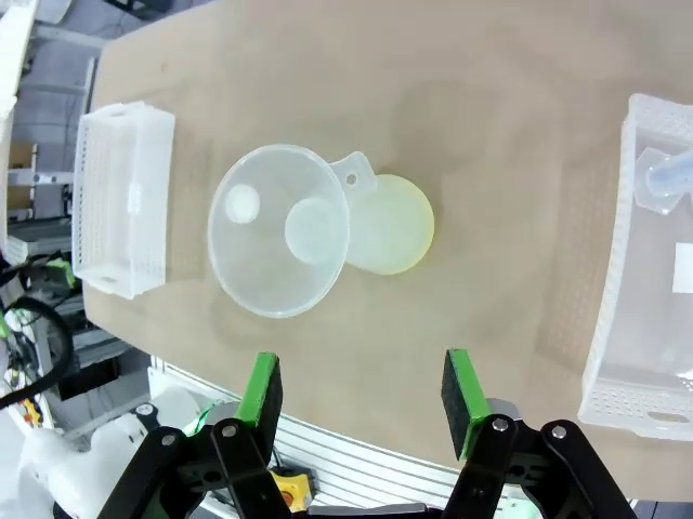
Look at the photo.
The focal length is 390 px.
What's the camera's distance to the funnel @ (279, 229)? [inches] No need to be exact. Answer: I'd estimate 11 in.
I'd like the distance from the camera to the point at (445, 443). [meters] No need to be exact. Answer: About 0.42 m.
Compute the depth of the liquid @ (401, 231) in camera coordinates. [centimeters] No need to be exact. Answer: Its depth is about 40 cm.
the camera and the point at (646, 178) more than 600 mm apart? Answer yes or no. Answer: No
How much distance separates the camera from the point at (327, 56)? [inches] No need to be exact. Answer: Somewhere near 17 in.
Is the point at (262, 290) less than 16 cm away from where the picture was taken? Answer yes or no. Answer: No
